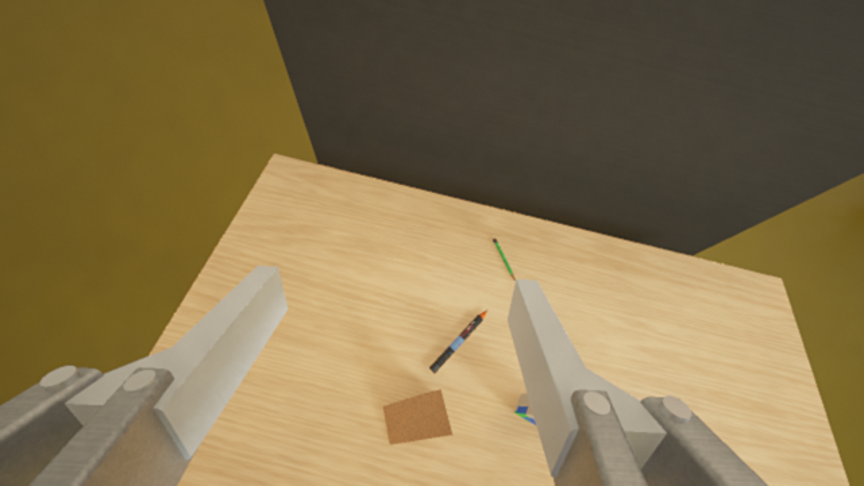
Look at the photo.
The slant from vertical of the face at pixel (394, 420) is 38°.
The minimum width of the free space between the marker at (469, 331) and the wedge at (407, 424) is 2.3cm.
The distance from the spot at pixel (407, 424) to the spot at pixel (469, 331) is 15.2cm.
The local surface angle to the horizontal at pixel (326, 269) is 0°.
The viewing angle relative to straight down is 27°.
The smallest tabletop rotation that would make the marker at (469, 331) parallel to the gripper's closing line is 48°.
